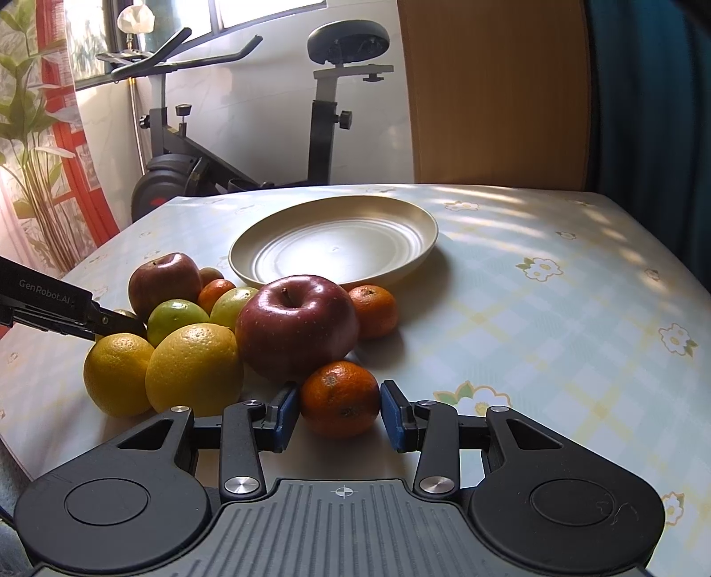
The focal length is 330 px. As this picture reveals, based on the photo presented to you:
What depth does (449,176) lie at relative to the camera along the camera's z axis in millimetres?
511

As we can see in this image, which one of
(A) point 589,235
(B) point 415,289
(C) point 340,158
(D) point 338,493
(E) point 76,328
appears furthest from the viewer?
(C) point 340,158

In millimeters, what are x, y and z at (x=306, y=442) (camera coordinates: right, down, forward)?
(-18, 69, 166)

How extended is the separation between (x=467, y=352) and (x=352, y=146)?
105.3cm

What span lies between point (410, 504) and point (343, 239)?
306 millimetres

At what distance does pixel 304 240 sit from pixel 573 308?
270mm

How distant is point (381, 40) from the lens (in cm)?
59.1

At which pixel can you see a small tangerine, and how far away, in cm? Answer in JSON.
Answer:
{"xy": [340, 397], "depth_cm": 12.9}

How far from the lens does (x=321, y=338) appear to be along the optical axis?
164mm

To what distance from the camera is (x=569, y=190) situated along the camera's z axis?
0.435m

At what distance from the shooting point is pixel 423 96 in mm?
434

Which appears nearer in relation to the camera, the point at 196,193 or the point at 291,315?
the point at 291,315

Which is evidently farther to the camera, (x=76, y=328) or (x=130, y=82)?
(x=130, y=82)

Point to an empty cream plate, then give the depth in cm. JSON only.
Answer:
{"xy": [333, 249], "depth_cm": 32.6}

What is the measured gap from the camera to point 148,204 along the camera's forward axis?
1041 mm

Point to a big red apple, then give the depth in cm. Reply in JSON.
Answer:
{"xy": [296, 326], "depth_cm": 16.1}

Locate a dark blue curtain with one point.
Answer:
[649,111]

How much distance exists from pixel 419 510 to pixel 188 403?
0.138m

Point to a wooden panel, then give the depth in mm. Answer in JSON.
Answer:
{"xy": [493, 89], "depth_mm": 393}

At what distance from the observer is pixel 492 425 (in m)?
0.080

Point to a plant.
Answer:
[27,133]

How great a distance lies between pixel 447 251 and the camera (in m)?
0.304

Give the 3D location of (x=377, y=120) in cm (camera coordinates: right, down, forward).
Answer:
(12.1, -64.7, 98.6)
